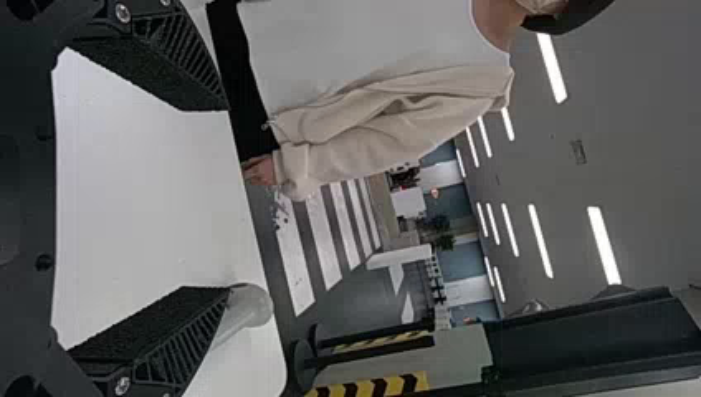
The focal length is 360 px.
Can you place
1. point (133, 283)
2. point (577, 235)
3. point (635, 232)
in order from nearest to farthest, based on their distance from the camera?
point (133, 283) → point (635, 232) → point (577, 235)

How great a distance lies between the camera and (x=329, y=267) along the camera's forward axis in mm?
3451

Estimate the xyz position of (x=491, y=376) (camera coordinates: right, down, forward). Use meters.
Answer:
(0.527, 0.697, 1.385)

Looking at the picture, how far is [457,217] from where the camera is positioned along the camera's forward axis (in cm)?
1414.6

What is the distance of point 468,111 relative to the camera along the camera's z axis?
2.663 feet

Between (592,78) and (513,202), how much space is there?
4.443 meters

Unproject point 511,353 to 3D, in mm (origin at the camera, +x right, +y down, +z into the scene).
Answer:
(622, 625, 1427)

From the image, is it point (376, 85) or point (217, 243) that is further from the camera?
point (376, 85)

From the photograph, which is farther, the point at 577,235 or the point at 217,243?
the point at 577,235

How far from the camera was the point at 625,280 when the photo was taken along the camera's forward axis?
3.412m

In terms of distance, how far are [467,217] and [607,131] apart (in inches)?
443.37

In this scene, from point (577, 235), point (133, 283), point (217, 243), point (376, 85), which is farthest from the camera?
point (577, 235)

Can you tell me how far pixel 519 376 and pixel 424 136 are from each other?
1.111m

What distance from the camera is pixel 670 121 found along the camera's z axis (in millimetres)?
2345

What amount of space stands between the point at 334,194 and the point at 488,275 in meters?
11.222

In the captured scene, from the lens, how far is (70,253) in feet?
1.127

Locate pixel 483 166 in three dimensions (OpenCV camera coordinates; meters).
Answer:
(3.415, -0.824, 9.612)

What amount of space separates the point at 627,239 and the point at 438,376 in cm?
229.0

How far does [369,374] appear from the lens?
2489 mm

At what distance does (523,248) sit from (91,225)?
26.268ft

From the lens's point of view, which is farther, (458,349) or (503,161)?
(503,161)

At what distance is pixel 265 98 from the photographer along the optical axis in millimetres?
790

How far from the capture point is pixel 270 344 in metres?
0.652
